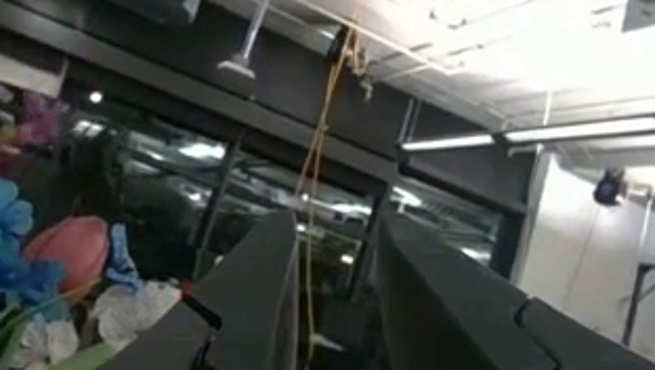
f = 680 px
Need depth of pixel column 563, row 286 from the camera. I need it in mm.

I'd say 5253 mm.

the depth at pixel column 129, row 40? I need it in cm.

472.2 cm from the camera.

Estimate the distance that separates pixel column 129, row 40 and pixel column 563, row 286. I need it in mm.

Just about 3650 mm.

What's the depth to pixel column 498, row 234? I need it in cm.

That's 542.0 cm.

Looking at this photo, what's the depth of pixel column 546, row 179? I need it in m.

Around 5.308 m.

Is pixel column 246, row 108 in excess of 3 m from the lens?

yes

